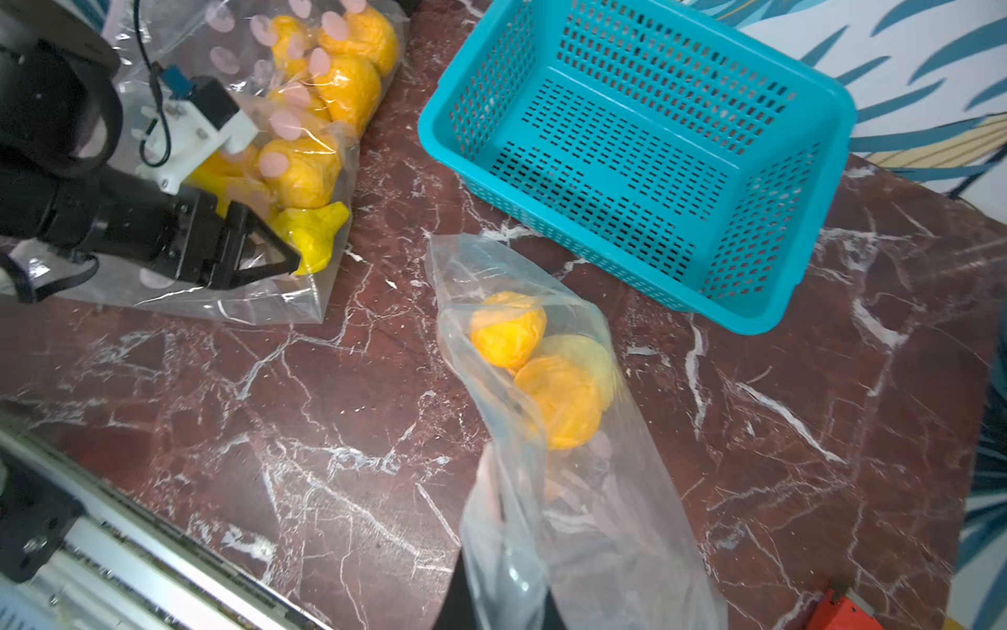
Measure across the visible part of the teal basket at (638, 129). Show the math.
Actual span ≈ 36.0 cm
Edge pixels: (465, 42), (819, 229)
Span in pixels = √((819 − 465)² + (229 − 42)²) = 400 px
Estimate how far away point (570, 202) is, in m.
0.422
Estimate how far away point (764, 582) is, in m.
0.349
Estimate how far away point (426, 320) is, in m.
0.394
